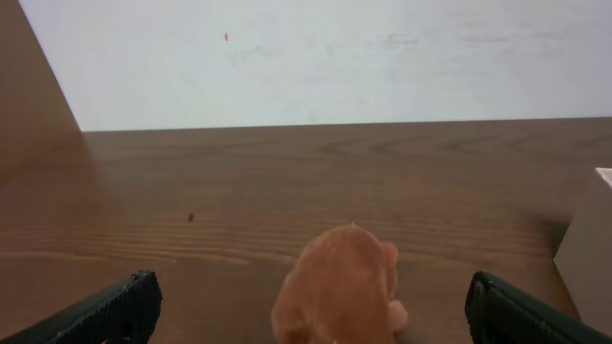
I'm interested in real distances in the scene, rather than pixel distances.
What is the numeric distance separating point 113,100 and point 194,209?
1.231ft

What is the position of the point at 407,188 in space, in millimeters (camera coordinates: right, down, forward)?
(131, 21, 417)

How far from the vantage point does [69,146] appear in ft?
2.006

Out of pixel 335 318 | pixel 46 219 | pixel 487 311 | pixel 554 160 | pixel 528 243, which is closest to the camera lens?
pixel 487 311

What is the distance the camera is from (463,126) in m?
0.561

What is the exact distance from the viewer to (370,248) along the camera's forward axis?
0.781 ft

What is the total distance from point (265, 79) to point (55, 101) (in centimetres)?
41.8

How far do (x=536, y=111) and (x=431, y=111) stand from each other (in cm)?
18.3

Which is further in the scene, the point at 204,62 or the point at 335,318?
the point at 204,62

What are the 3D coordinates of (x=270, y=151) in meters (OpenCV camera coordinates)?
(-0.058, -0.033, 0.533)

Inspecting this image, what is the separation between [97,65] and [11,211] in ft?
0.987

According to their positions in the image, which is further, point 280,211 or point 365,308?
point 280,211

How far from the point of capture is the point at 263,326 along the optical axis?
26.8cm

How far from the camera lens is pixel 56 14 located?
563 millimetres

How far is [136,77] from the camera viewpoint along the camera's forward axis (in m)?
0.607

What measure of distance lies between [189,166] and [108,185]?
4.60 inches

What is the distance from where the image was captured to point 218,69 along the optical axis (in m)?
0.584

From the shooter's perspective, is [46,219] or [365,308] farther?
[46,219]

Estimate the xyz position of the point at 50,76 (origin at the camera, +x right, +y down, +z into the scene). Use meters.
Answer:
(-0.488, -0.183, 0.620)

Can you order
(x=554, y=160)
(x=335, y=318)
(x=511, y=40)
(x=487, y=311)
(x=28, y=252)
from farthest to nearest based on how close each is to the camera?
1. (x=511, y=40)
2. (x=554, y=160)
3. (x=28, y=252)
4. (x=335, y=318)
5. (x=487, y=311)

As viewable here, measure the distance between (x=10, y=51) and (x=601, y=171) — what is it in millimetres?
811

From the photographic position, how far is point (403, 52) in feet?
1.760

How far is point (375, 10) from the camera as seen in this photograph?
20.00 inches
